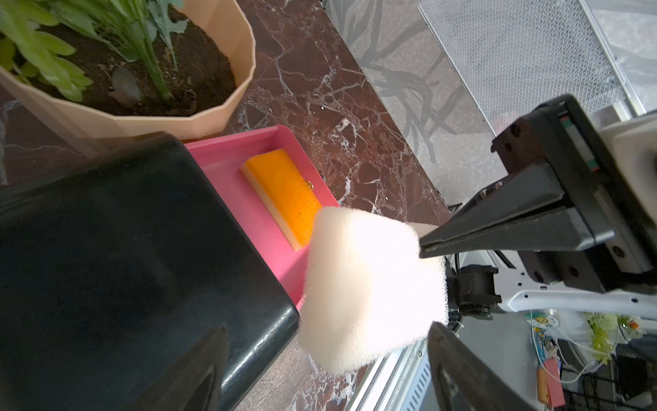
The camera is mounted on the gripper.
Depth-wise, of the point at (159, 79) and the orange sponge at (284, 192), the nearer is the point at (159, 79).
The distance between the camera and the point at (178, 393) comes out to 6.5 centimeters.
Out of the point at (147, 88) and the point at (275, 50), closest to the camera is the point at (147, 88).
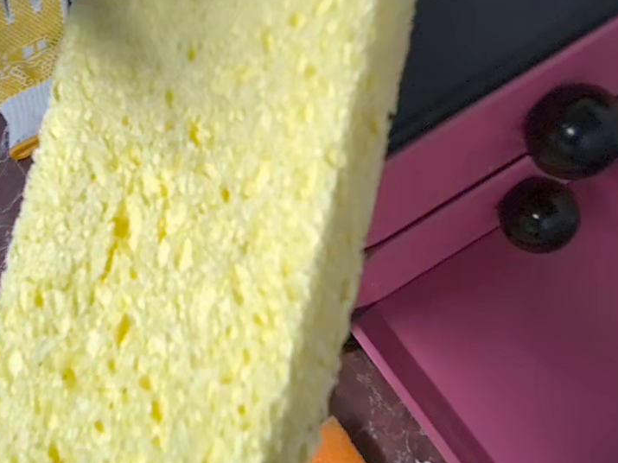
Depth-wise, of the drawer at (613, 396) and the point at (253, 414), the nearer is the point at (253, 414).
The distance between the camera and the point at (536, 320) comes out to 33.2 centimeters.
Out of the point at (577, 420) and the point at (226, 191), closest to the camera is the point at (226, 191).
